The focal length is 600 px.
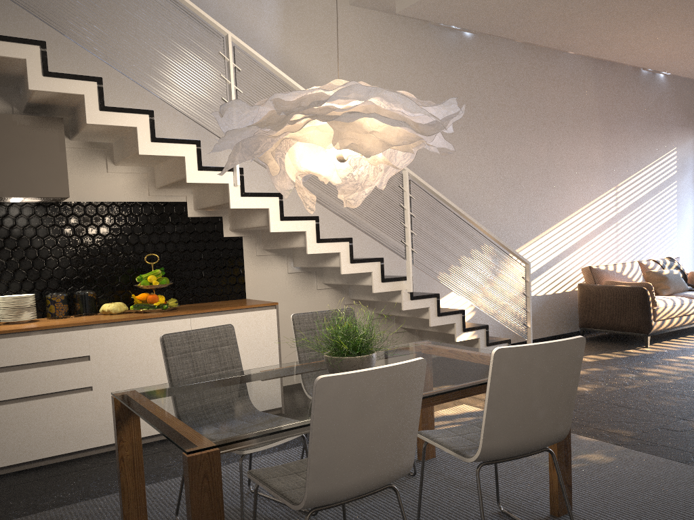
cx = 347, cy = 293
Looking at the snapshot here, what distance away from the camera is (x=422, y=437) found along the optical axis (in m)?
2.61

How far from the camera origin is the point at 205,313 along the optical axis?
4.36m

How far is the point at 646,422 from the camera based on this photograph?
13.4 ft

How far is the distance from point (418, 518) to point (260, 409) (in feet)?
3.23

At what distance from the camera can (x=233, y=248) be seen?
506 centimetres

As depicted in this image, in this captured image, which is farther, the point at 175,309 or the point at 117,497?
the point at 175,309

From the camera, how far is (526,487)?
10.2 feet

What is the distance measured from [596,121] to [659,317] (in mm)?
2708

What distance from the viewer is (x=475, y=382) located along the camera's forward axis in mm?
2457

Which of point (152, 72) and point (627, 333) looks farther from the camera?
point (627, 333)

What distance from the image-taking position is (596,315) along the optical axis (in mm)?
7161

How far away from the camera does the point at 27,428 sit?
3.72 meters

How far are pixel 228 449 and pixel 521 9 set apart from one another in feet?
17.2

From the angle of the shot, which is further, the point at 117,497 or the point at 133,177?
the point at 133,177

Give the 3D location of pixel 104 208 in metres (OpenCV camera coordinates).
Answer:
(-1.81, -0.63, 4.48)

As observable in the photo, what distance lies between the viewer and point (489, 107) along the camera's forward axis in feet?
22.0

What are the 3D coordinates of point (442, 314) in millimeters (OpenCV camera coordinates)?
(826, 187, 5205)

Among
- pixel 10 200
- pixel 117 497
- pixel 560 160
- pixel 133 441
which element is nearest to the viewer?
pixel 133 441

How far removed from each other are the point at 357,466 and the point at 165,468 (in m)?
2.11

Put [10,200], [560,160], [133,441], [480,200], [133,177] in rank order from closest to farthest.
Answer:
[133,441] < [10,200] < [133,177] < [480,200] < [560,160]

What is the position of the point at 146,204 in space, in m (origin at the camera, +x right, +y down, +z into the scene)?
(-1.56, -0.68, 4.65)

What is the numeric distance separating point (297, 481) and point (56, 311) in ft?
9.08

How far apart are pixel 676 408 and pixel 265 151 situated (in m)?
3.54
